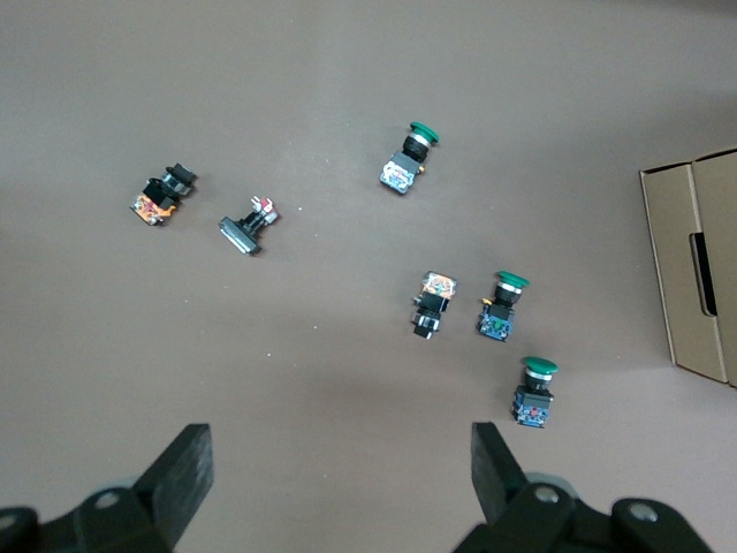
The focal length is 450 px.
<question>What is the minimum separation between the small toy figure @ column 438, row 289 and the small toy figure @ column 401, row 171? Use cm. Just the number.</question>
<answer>9</answer>
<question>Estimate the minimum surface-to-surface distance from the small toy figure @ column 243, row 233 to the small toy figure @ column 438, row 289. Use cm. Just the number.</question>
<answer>19</answer>
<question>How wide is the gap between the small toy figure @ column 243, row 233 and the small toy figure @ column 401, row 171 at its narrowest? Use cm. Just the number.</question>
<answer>13</answer>
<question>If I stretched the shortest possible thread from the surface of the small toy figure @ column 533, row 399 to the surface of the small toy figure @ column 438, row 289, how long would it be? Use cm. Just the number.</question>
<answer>11</answer>
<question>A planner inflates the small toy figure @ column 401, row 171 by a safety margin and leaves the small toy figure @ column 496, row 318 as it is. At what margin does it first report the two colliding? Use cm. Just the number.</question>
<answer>14</answer>
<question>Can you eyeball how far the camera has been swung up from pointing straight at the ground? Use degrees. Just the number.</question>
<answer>4</answer>
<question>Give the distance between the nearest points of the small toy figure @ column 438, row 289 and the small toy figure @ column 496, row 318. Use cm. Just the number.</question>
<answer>4</answer>
